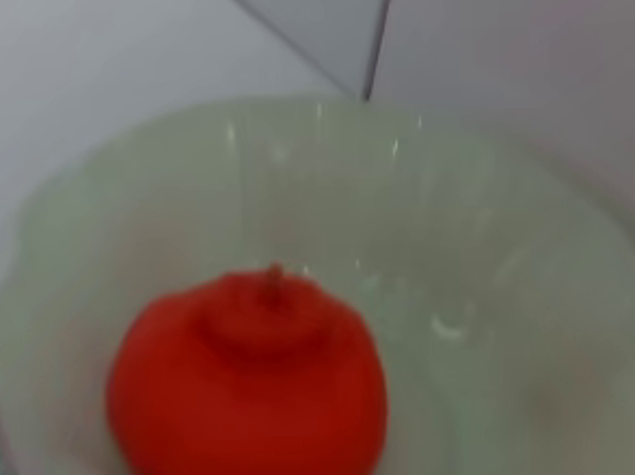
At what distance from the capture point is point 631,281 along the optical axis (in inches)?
16.83

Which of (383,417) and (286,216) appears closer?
(383,417)

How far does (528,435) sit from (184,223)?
0.133 metres

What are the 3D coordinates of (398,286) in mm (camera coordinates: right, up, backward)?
(29, -17, -464)

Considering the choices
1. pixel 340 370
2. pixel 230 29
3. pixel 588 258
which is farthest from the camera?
pixel 230 29

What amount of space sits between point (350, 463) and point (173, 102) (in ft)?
0.666

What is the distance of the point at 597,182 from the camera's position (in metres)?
0.460

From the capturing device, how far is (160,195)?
0.434 meters

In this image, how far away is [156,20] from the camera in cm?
57.0

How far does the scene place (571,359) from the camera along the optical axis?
16.98 inches

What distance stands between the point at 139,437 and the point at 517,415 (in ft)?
0.423

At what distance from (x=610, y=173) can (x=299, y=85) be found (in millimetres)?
155

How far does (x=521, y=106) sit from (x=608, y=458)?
0.133 metres

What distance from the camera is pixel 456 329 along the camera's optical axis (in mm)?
455

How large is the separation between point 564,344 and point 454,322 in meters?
0.041

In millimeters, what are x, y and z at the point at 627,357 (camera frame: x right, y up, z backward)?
(97, -38, -416)

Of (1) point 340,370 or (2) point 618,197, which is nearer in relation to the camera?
(1) point 340,370

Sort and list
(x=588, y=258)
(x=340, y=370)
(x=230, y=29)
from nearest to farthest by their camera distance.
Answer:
1. (x=340, y=370)
2. (x=588, y=258)
3. (x=230, y=29)

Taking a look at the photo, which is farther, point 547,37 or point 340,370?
point 547,37

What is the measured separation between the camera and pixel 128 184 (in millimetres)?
433

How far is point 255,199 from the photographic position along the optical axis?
0.453m

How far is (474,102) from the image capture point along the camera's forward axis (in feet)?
1.614

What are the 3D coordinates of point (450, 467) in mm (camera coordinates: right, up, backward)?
(43, -74, -425)
